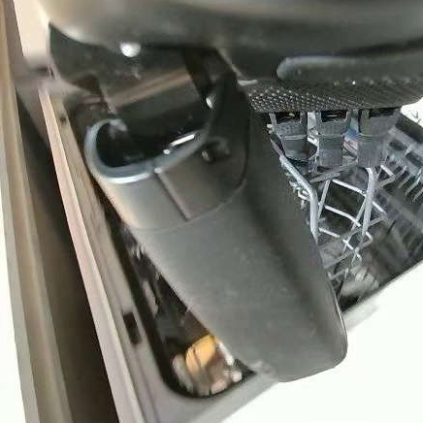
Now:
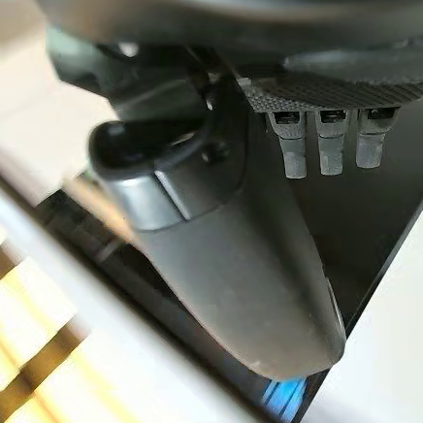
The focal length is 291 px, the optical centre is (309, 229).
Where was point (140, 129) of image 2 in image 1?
on the gripper
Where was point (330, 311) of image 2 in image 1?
on the gripper
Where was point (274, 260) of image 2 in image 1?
on the gripper
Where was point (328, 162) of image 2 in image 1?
moved
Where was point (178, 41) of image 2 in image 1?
on the gripper
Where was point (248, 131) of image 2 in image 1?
on the gripper
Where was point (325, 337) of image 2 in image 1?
on the gripper
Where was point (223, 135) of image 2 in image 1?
on the gripper
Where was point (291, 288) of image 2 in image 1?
on the gripper
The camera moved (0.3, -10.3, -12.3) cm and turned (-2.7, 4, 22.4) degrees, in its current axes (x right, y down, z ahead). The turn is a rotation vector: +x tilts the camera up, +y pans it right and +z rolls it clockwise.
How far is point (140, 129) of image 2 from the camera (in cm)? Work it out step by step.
Same point in image 1: it moves with the camera, so can't triangulate
Estimated depth ≈ 5.5 cm
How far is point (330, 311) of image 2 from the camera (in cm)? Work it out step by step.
Same point in image 1: it moves with the camera, so can't triangulate
Estimated depth ≈ 9.4 cm
